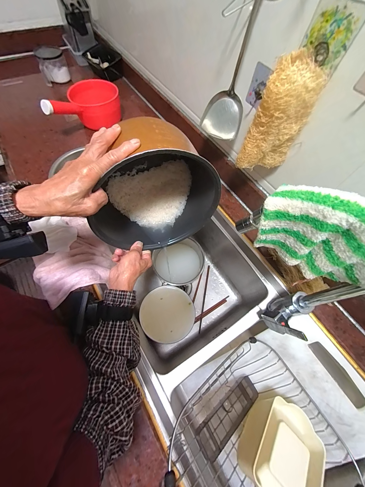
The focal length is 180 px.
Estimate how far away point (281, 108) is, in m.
0.310
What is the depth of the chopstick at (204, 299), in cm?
68.6
